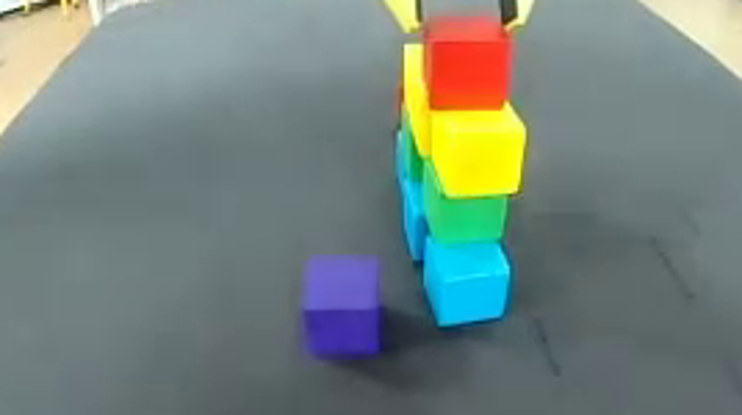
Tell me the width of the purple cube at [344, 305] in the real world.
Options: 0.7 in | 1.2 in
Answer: 1.2 in
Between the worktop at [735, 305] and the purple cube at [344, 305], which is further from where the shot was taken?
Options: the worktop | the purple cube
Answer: the worktop
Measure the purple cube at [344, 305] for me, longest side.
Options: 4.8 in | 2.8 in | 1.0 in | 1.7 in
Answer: 1.7 in
